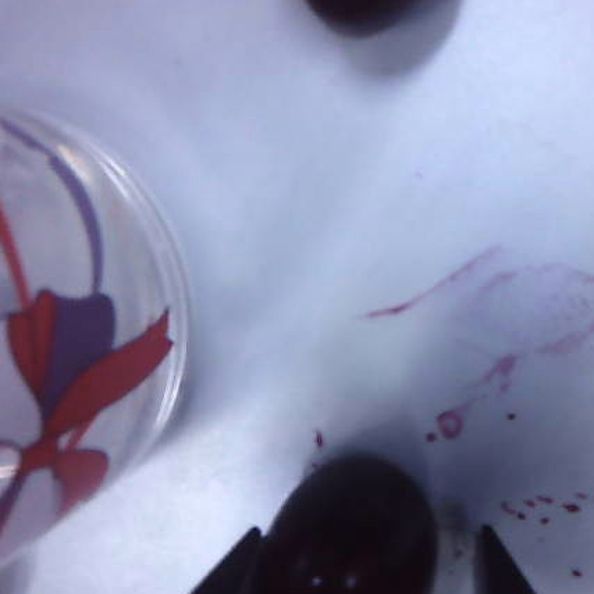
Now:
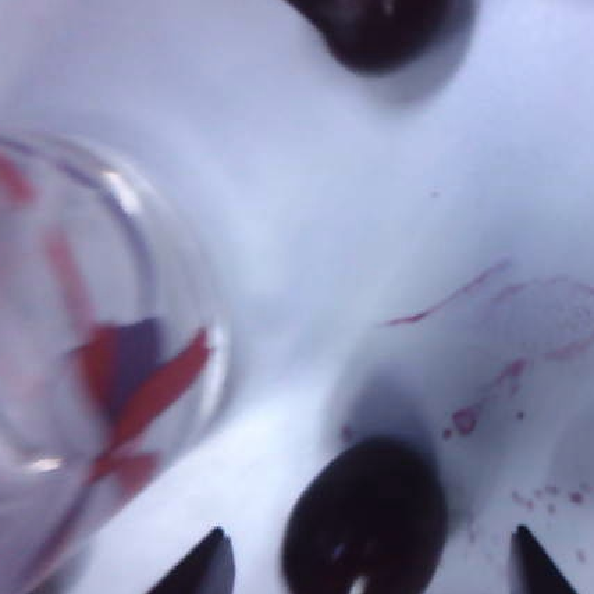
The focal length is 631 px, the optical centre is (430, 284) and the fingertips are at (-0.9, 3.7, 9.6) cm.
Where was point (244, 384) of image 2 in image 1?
[205, 386]
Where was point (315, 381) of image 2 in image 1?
[284, 383]
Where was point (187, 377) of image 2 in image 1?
[140, 369]
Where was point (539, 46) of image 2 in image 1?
[533, 17]
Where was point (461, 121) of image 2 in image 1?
[449, 94]
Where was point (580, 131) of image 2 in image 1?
[576, 107]
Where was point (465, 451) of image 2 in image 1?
[450, 457]
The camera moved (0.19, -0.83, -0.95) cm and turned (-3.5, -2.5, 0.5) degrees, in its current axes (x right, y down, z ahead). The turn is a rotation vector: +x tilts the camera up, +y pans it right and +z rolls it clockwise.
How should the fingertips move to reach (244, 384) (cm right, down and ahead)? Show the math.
Same point in image 1: (205, 386)
Lens distortion: small
Without the rotation = (205, 386) rotated by (3.5, 2.5, -0.5) degrees = (238, 347)
Shift in y = 347 - 384 = -37 px
Pixels from centre = 347 - 284 = 63 px
Depth = (focal length * move down - pixels from centre * move ahead) / shift = (631 * (-0.83) - 63 * (-0.95)) / (-37) = (-523.73 - (-59.85)) / (-37) = -463.88 / (-37) = 12.5 cm
Right of the camera = (x - centre x) * depth / focal length = (244 - 430) * 12.5 / 631 = -3.7 cm
Down from the camera = (y - centre y) * depth / focal length = (384 - 284) * 12.5 / 631 = 2.0 cm
From the fingertips = (right, down, depth) - fingertips = (-3.7, 2.0, 12.5) - (-0.9, 3.7, 9.6) = (-2.8, -1.7, 2.9) cm
If I closed now, would that point be between the fingertips? no
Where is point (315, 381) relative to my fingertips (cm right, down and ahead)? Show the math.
Same point in image 1: (284, 383)
Lens distortion: small
Without the rotation = (284, 383) rotated by (3.5, 2.5, -0.5) degrees = (314, 344)
Shift in y = 344 - 381 = -37 px
Pixels from centre = 344 - 284 = 60 px
Depth = (focal length * move down - pixels from centre * move ahead) / shift = (631 * (-0.83) - 60 * (-0.95)) / (-37) = (-523.73 - (-57)) / (-37) = -466.73 / (-37) = 12.6 cm
Right of the camera = (x - centre x) * depth / focal length = (315 - 430) * 12.6 / 631 = -2.3 cm
Down from the camera = (y - centre y) * depth / focal length = (381 - 284) * 12.6 / 631 = 1.9 cm
From the fingertips = (right, down, depth) - fingertips = (-2.3, 1.9, 12.6) - (-0.9, 3.7, 9.6) = (-1.4, -1.8, 3.0) cm
If I closed now, would that point be between the fingertips? no
